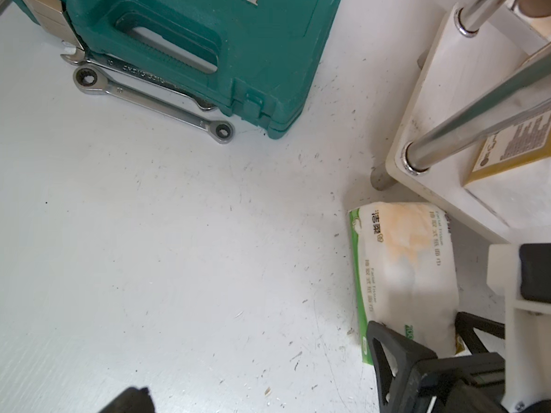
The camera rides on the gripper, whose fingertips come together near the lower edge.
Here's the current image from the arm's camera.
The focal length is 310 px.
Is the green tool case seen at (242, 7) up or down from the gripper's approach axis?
You'd move up.
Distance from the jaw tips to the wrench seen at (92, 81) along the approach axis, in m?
Looks like 0.238 m.
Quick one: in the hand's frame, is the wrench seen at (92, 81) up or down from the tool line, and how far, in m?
Move 0.071 m up.
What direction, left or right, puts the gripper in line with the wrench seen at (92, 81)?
Left, no doubt.
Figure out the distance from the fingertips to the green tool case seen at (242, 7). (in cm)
Looks like 28.3 cm.
